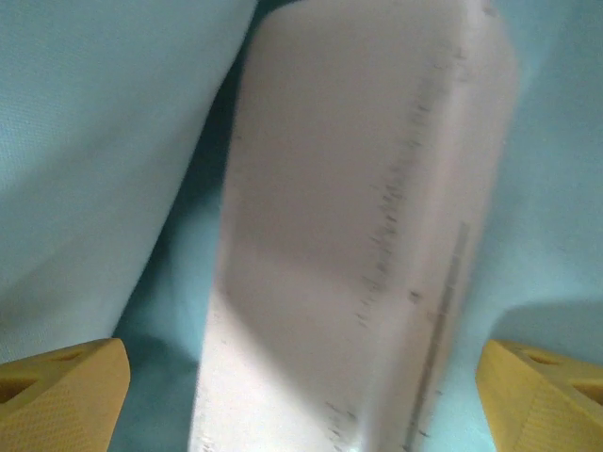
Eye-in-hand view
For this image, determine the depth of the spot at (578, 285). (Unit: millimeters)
79

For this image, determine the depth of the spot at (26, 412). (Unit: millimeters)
63

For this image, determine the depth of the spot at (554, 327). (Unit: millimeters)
82

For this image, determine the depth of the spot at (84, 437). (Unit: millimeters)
78

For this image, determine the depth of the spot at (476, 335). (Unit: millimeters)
93

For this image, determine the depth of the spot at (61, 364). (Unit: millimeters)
76

